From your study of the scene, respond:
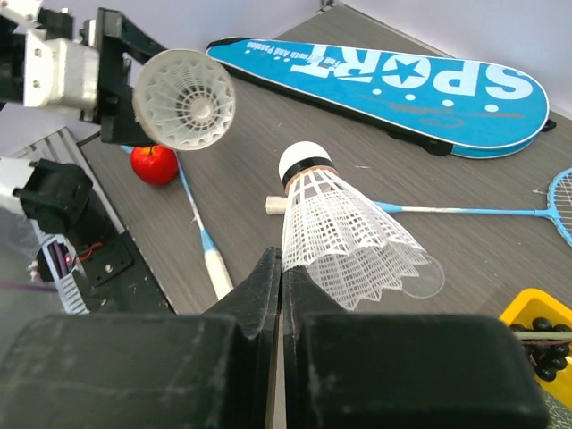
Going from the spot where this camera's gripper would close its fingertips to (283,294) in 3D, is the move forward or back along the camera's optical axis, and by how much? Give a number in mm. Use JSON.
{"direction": "back", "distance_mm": 56}

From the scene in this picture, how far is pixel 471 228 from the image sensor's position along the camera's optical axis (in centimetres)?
50.6

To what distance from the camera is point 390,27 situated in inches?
31.81

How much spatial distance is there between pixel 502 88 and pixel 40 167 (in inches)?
29.71

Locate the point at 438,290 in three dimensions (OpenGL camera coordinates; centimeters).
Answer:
(20.1, -10.1, -46.5)

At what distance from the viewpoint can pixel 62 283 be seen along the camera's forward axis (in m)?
0.539

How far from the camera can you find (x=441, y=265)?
18.96 inches

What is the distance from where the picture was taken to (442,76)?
666mm

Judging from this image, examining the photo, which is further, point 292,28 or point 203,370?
point 292,28

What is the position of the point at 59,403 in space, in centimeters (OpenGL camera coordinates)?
(-1.9, -1.6, -2.9)

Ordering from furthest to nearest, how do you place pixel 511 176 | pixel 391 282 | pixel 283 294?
pixel 511 176
pixel 391 282
pixel 283 294

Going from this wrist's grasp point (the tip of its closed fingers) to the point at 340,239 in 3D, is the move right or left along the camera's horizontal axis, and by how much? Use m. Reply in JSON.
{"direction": "right", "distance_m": 0.021}

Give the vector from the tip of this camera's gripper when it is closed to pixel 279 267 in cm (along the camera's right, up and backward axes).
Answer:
(0.0, 0.0, 3.2)

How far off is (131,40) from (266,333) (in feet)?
1.020

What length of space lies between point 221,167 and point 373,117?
0.286 metres

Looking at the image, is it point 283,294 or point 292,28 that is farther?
point 292,28

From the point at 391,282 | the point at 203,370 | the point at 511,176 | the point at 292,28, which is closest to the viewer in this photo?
the point at 203,370

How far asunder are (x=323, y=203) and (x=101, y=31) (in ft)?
0.830

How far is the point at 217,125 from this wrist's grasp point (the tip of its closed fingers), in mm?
137

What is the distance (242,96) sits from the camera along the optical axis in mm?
730

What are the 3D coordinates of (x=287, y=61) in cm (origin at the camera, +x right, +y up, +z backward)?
(0.0, 32.9, -75.0)

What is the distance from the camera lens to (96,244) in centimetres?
55.1

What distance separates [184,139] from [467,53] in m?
0.704

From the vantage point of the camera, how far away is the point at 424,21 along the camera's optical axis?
2.470 feet

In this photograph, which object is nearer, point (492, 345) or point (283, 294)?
point (492, 345)

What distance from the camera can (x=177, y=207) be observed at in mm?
593

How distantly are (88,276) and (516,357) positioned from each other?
1.981 feet
